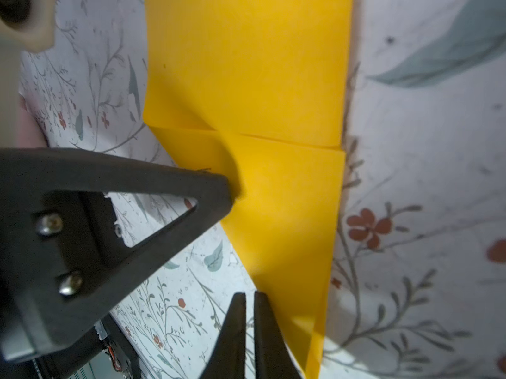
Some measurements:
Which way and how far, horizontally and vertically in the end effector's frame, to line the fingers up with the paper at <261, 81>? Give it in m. To line the gripper up with the paper at <261, 81> in its own frame, it should move 0.005 m to the right and 0.084 m up.
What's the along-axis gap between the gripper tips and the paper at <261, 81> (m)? It's 0.018 m.
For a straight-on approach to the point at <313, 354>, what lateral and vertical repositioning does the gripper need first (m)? 0.029 m to the right and 0.018 m down, roughly.
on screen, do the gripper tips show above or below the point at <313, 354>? In the photo, the gripper tips are above the point at <313, 354>.
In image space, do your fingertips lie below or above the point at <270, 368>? The fingertips appear above the point at <270, 368> in the image.
